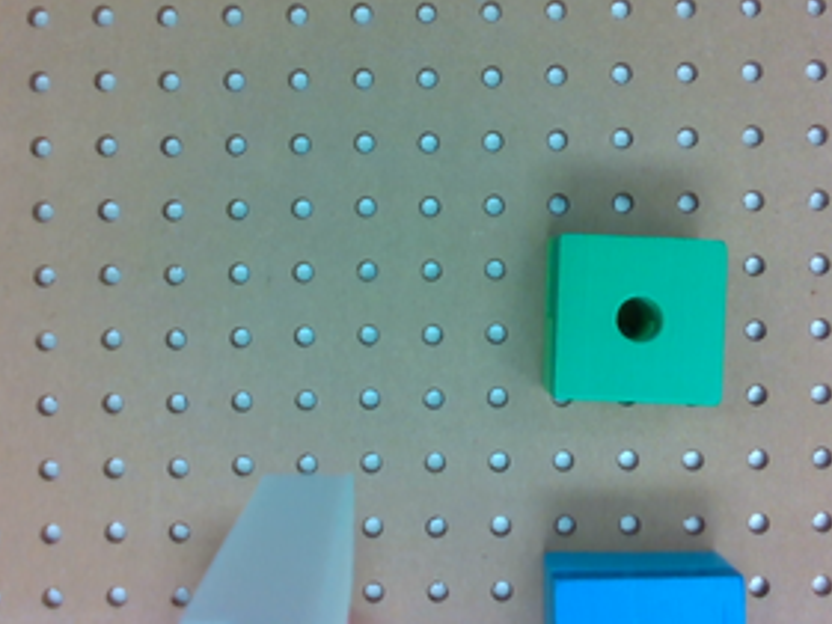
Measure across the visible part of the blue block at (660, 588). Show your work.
Physical span: about 7.1 cm
Edges: (545, 588), (744, 588)
Apparent span = 744 - 545 = 199 px
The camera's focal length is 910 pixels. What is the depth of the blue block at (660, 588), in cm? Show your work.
Distance from the camera = focal length * physical span / apparent span = 910 * 7.1 / 199 = 32.5 cm
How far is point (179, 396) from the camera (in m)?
0.36
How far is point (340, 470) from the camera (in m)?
0.36
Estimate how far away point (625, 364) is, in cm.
32.9
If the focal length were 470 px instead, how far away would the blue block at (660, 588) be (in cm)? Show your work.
Distance from the camera = focal length * physical span / apparent span = 470 * 7.1 / 199 = 16.8 cm
